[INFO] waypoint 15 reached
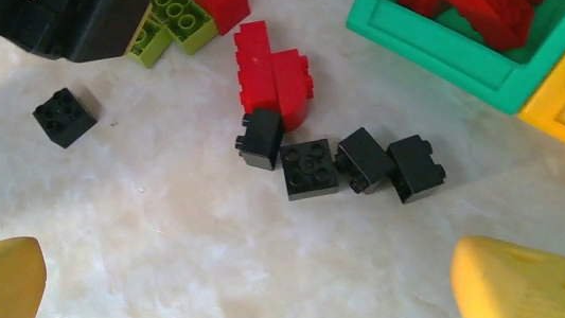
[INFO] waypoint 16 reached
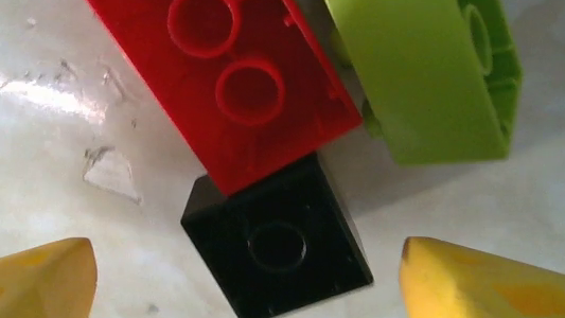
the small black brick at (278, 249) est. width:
31 millimeters
